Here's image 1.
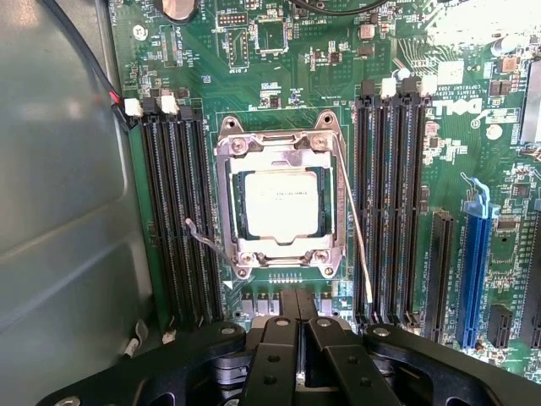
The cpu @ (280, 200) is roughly 44 mm across.
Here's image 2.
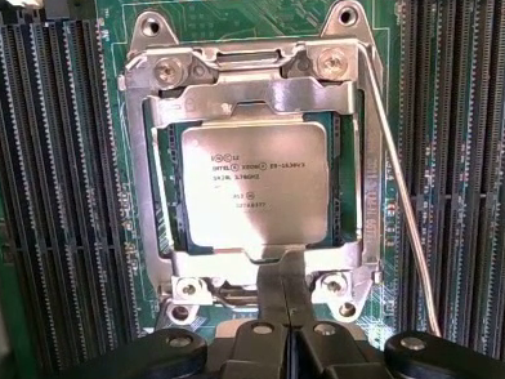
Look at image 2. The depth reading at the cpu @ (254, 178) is 152 mm.
